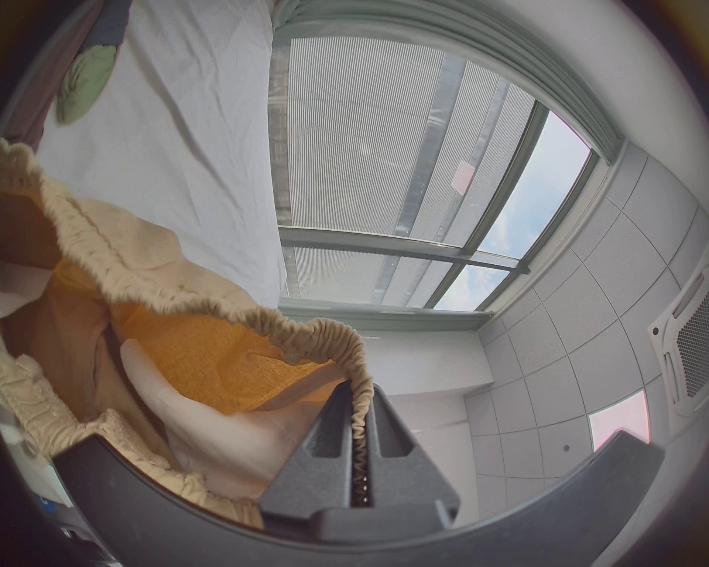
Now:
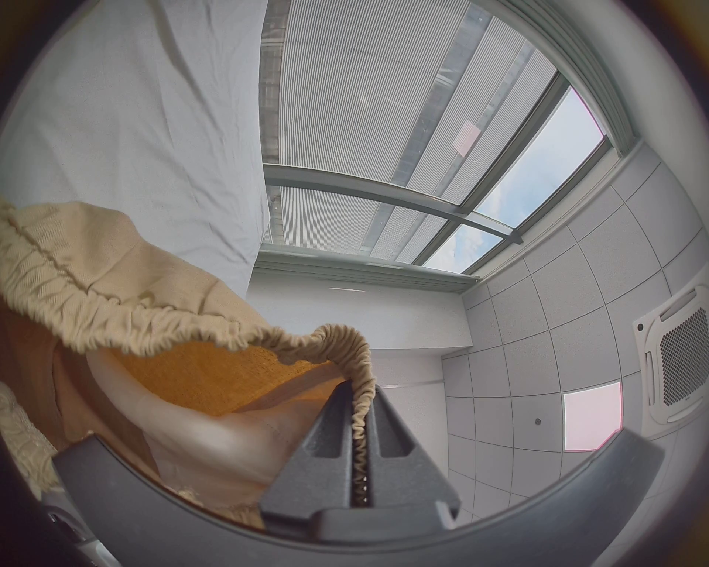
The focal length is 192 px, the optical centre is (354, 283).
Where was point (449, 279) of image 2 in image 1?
[463, 317]
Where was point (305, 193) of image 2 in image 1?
[317, 251]
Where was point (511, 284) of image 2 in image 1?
[524, 314]
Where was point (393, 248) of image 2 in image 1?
[403, 294]
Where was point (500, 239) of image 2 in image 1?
[507, 273]
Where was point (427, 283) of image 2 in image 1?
[441, 324]
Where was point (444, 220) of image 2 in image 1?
[450, 264]
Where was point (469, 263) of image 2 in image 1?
[480, 300]
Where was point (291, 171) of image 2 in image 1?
[303, 233]
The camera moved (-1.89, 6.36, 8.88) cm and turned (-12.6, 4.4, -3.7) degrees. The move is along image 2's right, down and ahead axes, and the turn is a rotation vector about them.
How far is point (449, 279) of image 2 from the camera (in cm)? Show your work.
Match in image 1: (463, 317)
Lens distortion: too large to triangulate
Depth by eye ~ 227.9 cm
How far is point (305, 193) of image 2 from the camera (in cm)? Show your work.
Match in image 1: (317, 251)
Lens distortion: too large to triangulate
Depth by eye ~ 131.4 cm
